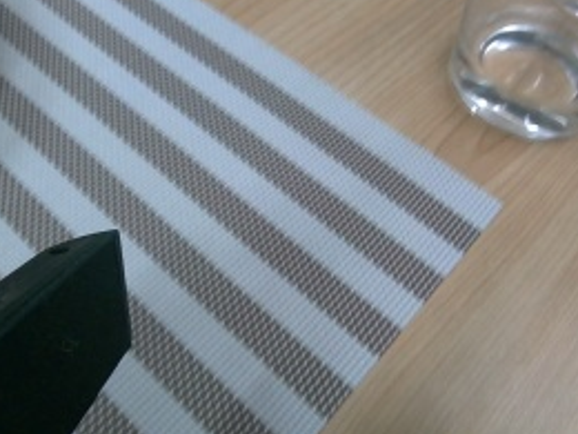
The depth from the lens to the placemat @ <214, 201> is 16.2 cm.
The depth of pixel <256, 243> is 15.4 cm.
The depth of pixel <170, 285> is 14.6 cm.
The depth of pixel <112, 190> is 16.4 cm.
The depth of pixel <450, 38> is 20.7 cm.
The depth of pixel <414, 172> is 16.9 cm.
